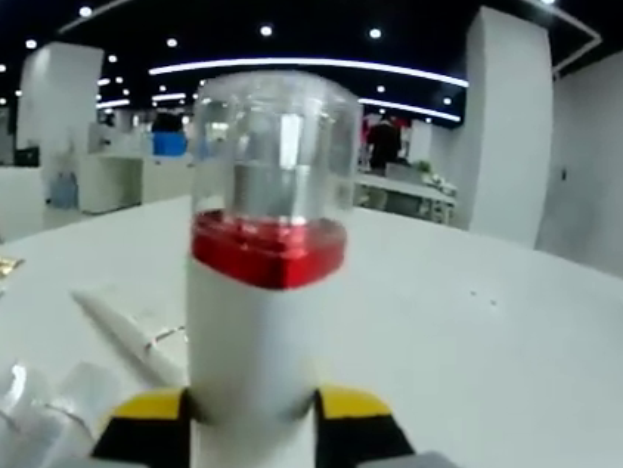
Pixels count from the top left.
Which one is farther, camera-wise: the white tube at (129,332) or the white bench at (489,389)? the white bench
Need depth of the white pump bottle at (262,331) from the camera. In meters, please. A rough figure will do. about 0.07 meters
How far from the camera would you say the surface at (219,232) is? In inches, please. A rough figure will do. about 3 inches
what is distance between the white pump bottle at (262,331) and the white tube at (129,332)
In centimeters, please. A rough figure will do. about 15 centimeters
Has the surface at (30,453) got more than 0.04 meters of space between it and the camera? yes
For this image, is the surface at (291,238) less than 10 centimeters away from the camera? yes
